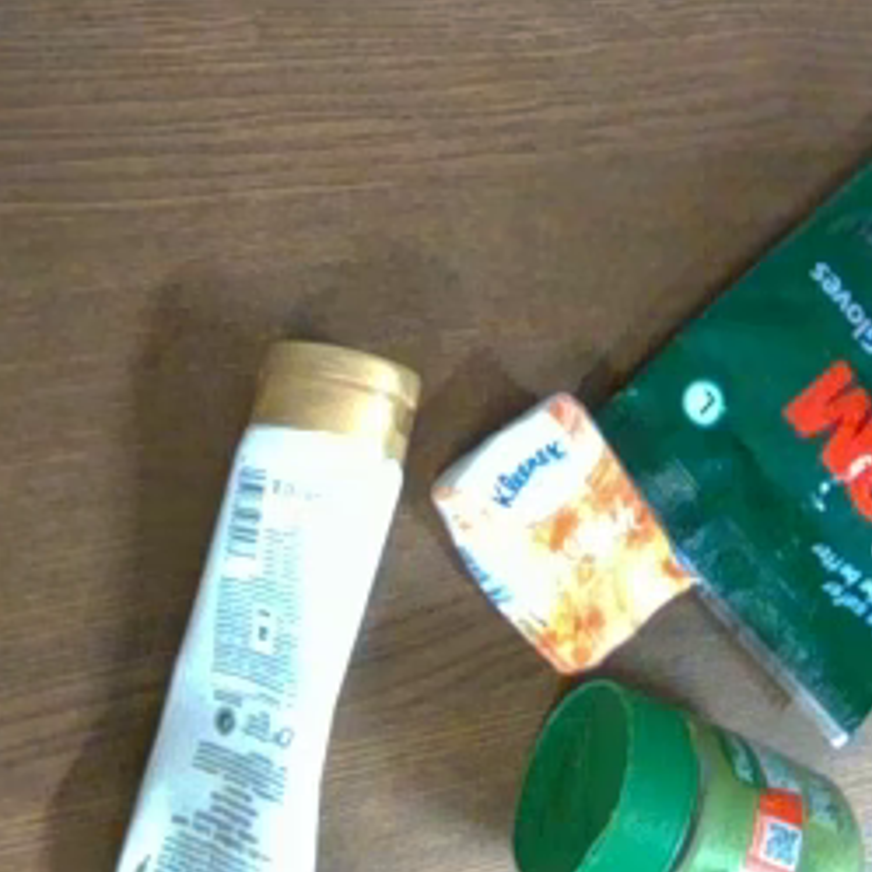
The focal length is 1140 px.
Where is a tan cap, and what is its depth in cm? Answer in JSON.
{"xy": [334, 390], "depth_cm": 32.2}
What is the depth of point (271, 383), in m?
0.33
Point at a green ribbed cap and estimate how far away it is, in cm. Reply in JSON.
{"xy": [604, 814], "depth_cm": 31.5}
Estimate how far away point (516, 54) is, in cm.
39.6
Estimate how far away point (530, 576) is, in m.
0.36
